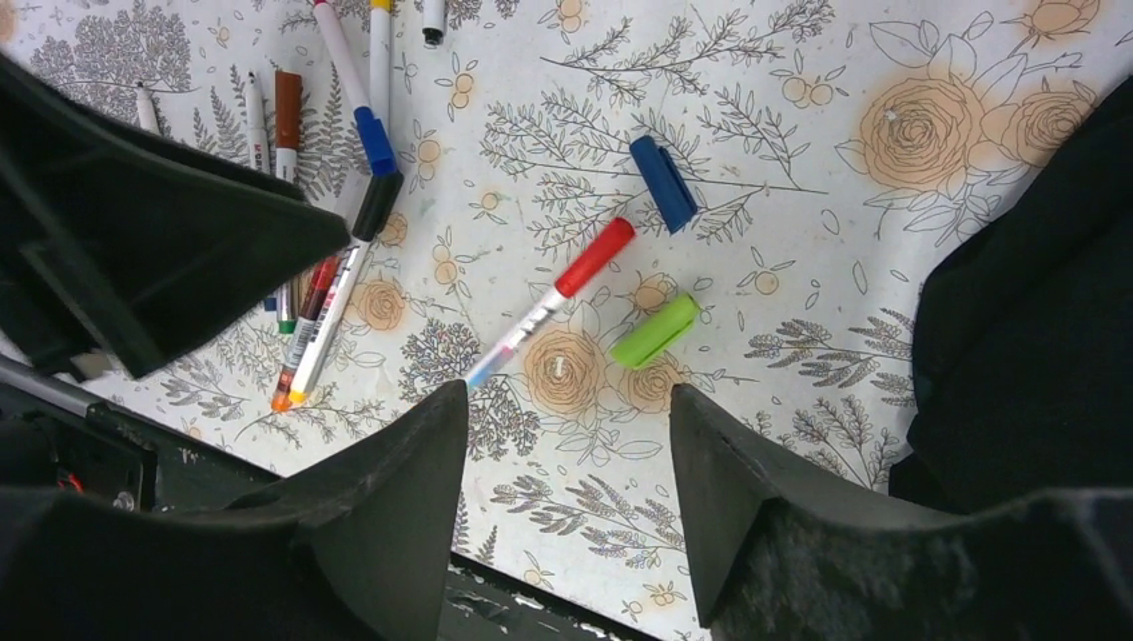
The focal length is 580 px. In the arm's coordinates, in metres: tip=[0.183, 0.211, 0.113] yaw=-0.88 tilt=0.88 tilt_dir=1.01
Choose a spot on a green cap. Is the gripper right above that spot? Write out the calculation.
Green cap: at (647, 341)
Where the gripper would land: (657, 354)
Error right in the picture ≈ -0.004 m
Error up in the picture ≈ 0.006 m
Picture right, in the arm's axes = (cos(yaw), sin(yaw)) = (cos(-0.88), sin(-0.88)) = (0.637, -0.771)
Picture up, in the arm's axes = (-sin(yaw), cos(yaw)) = (0.771, 0.637)
Move = error right × picture right + error up × picture up = -0.004 × (0.637, -0.771) + 0.006 × (0.771, 0.637) = (0.002, 0.007) m
Target = tip + move = (0.183, 0.211) + (0.002, 0.007) = (0.185, 0.218) m
Distance to move = √(0.002² + 0.007²) = 0.007 m
Lined up (within 0.02 m)? 0.007 < 0.02, so yes
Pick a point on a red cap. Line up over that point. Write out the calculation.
Red cap: at (615, 237)
Where the gripper would land: (657, 354)
Error right in the picture ≈ -0.017 m
Error up in the picture ≈ 0.049 m
Picture right, in the arm's axes = (cos(yaw), sin(yaw)) = (cos(-0.88), sin(-0.88)) = (0.637, -0.771)
Picture up, in the arm's axes = (-sin(yaw), cos(yaw)) = (0.771, 0.637)
Move = error right × picture right + error up × picture up = -0.017 × (0.637, -0.771) + 0.049 × (0.771, 0.637) = (0.027, 0.044) m
Target = tip + move = (0.183, 0.211) + (0.027, 0.044) = (0.210, 0.255) m
Distance to move = √(0.027² + 0.044²) = 0.052 m
Lined up before the move (within 0.02 m)? 0.052 ≥ 0.02, so no
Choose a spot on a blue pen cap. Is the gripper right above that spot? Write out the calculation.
Blue pen cap: at (667, 186)
Where the gripper would land: (657, 354)
Error right in the picture ≈ 0.005 m
Error up in the picture ≈ 0.070 m
Picture right, in the arm's axes = (cos(yaw), sin(yaw)) = (cos(-0.88), sin(-0.88)) = (0.637, -0.771)
Picture up, in the arm's axes = (-sin(yaw), cos(yaw)) = (0.771, 0.637)
Move = error right × picture right + error up × picture up = 0.005 × (0.637, -0.771) + 0.070 × (0.771, 0.637) = (0.057, 0.041) m
Target = tip + move = (0.183, 0.211) + (0.057, 0.041) = (0.240, 0.252) m
Distance to move = √(0.057² + 0.041²) = 0.070 m
Lined up (within 0.02 m)? 0.070 ≥ 0.02, so no
